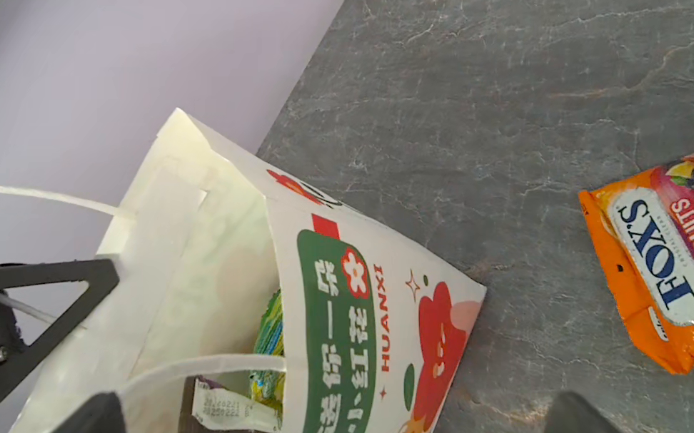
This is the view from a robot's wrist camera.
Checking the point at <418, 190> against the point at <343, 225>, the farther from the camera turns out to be the point at <418, 190>.
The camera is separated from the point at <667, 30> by forty-one centimetres.
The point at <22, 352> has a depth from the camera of twenty-five centimetres.
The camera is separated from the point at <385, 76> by sixty-two centimetres.
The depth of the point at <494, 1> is fifty-five centimetres.
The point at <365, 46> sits sixty-seven centimetres from the camera.
